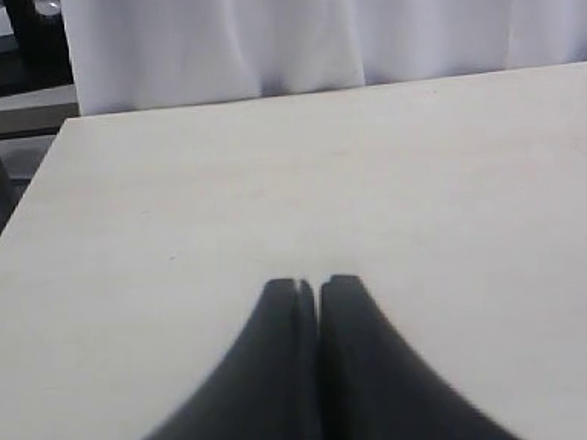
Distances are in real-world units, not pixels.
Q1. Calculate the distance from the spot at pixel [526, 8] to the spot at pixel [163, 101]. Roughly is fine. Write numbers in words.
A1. thirty-three centimetres

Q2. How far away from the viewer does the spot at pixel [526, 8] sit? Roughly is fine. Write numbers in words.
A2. sixty-three centimetres

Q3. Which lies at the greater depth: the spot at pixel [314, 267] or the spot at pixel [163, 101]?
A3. the spot at pixel [163, 101]

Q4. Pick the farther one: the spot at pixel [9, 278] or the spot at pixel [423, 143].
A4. the spot at pixel [423, 143]

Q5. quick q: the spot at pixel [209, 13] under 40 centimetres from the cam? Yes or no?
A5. no

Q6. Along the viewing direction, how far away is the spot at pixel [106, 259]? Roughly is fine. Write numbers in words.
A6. forty-nine centimetres

